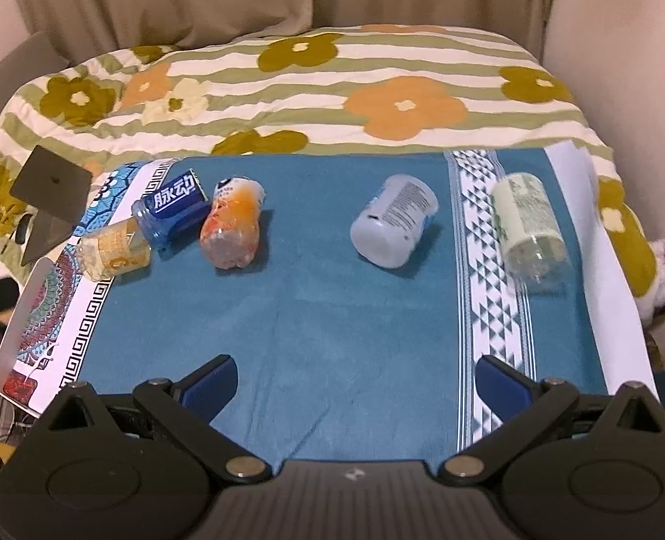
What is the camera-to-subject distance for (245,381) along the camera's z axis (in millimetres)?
313

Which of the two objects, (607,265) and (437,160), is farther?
(437,160)

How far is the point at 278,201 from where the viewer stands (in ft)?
1.41

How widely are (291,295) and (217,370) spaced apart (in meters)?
0.24

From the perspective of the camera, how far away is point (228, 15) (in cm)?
117.3

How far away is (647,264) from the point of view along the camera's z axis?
457 mm

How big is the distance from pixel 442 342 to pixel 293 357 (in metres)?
0.13

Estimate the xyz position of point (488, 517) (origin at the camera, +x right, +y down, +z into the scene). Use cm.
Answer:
(2.2, 3.6, 4.2)

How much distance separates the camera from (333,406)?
0.955 ft

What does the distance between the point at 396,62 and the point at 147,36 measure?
45.62 inches

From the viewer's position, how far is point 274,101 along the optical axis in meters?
0.89

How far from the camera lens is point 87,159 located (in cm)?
91.3

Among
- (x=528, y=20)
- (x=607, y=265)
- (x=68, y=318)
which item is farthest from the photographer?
(x=528, y=20)

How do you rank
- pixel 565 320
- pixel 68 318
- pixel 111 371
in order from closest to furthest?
pixel 565 320 → pixel 111 371 → pixel 68 318

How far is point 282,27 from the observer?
1147mm

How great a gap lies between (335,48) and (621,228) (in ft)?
3.00

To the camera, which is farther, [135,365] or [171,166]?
[171,166]

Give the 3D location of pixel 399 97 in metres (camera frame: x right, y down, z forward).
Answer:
(0.158, -0.420, 0.828)

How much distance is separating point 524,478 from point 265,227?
38.4 centimetres

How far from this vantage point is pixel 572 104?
72.3cm

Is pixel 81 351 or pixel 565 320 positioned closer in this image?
pixel 565 320

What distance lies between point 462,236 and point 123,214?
1.445 ft

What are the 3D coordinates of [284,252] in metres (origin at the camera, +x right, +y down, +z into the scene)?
(-0.050, -0.019, 0.385)
